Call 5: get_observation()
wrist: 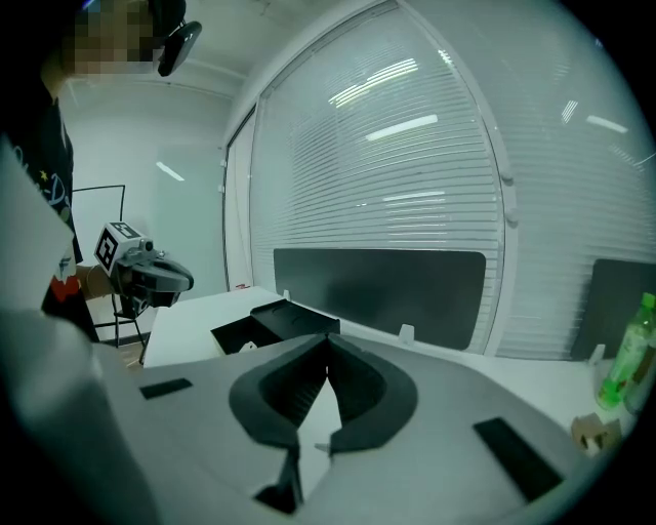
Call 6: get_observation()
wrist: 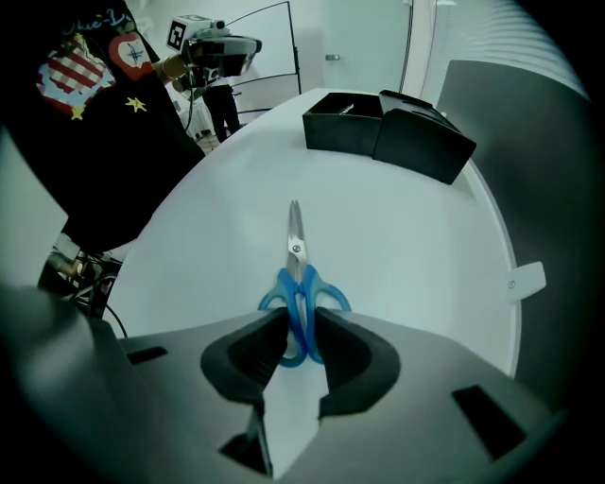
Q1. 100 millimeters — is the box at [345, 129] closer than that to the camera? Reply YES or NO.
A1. NO

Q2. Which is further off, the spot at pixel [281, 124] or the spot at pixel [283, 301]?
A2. spot at pixel [281, 124]

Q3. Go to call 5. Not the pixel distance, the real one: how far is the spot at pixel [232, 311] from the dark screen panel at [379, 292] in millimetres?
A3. 594

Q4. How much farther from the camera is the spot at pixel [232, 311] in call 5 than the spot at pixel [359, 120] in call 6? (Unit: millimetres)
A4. 434

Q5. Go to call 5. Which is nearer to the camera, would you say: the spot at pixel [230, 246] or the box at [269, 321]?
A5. box at [269, 321]

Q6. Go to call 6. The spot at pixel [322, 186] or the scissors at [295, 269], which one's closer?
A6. scissors at [295, 269]

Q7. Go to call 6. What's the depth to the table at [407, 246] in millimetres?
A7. 124

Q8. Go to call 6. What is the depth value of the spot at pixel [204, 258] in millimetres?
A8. 139

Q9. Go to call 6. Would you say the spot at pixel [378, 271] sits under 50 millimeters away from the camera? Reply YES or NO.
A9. NO

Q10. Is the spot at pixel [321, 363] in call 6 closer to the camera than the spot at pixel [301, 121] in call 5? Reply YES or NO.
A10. YES

